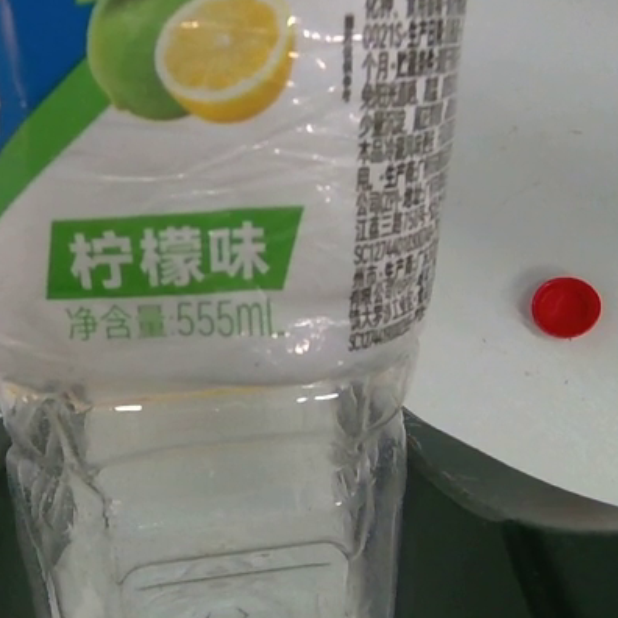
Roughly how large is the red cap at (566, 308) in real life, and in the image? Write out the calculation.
True size: about 3.2 cm
Opposite edges: (566, 278), (566, 337)
Size in the image = 337 - 278 = 59 px
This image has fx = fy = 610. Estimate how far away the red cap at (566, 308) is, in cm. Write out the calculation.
Distance from the camera = focal length * true size / size in the image = 610 * 3.2 / 59 = 33.1 cm
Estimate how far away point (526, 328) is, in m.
0.33
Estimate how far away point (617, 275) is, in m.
0.32
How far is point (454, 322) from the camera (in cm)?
34.7
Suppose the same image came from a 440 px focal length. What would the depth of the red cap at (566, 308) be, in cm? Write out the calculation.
Distance from the camera = focal length * true size / size in the image = 440 * 3.2 / 59 = 23.9 cm
